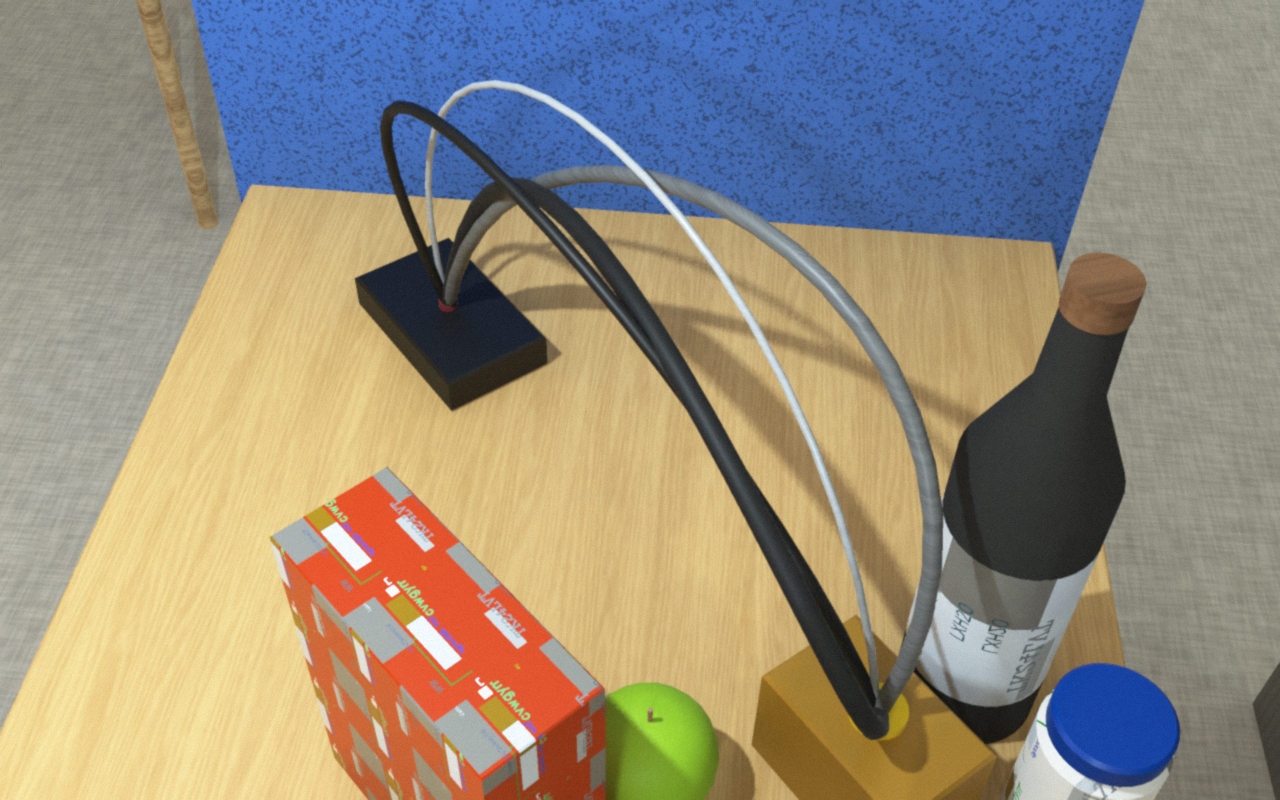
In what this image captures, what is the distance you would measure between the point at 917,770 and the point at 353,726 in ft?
0.871

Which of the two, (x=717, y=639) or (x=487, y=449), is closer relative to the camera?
(x=717, y=639)

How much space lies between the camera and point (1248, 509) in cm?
165.9

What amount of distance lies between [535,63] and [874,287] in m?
0.286

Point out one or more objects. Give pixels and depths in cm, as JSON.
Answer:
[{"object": "jar", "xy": [1097, 739], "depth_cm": 61.3}]

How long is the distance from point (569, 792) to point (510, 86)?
352mm

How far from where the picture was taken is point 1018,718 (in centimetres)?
73.0

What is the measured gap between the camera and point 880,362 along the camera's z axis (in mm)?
593

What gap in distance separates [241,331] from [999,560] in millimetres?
553

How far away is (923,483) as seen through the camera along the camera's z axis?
1.954ft

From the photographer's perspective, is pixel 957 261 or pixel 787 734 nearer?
pixel 787 734

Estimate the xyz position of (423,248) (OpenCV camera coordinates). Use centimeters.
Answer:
(-14.0, -9.8, 88.9)

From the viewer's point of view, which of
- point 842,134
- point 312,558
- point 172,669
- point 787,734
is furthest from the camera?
point 842,134

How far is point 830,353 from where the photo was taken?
939mm

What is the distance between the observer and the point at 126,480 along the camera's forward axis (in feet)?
2.795

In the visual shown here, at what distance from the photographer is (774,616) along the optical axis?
2.598 ft

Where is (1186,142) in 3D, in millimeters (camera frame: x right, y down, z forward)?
(857, -404, 2162)

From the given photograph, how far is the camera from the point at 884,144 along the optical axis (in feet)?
3.190
